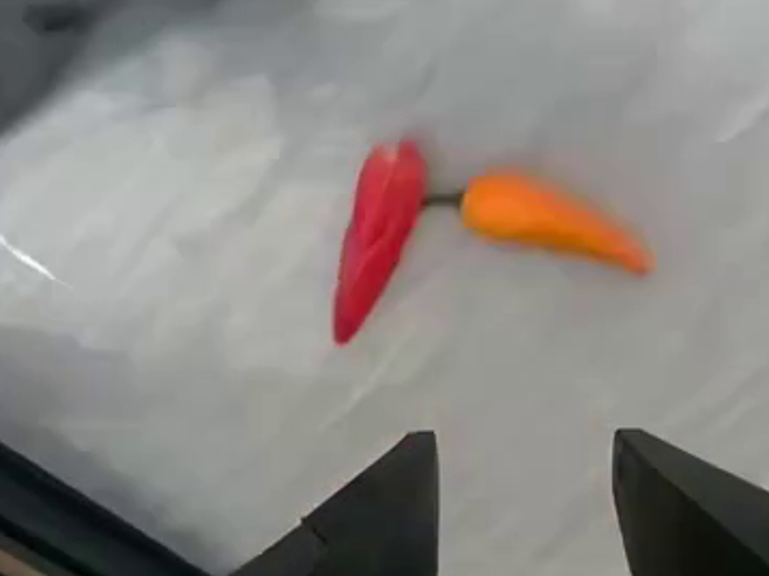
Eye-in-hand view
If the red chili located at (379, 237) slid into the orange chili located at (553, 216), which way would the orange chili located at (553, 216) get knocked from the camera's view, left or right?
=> right
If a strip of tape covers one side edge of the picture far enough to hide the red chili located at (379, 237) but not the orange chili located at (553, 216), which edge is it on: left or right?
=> left
